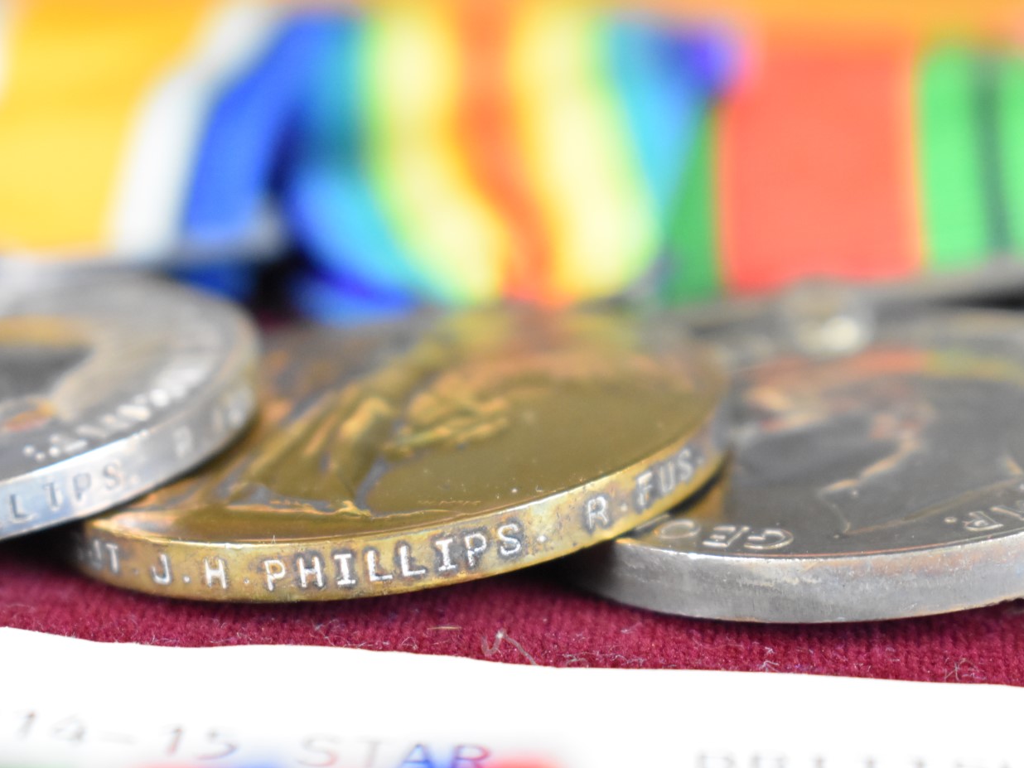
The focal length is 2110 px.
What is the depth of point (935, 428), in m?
0.12
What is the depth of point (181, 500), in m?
0.11
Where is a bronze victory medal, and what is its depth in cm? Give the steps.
Position in the image: (430, 459)
Edges: (75, 550), (720, 384)
Apparent span = sqrt((720 - 75)**2 + (550 - 384)**2) = 666 px
Real span ~ 3.5 cm
Depth = focal length * real span / apparent span = 2110 * 3.5 / 666 = 11.1 cm
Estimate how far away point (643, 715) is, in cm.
10.1
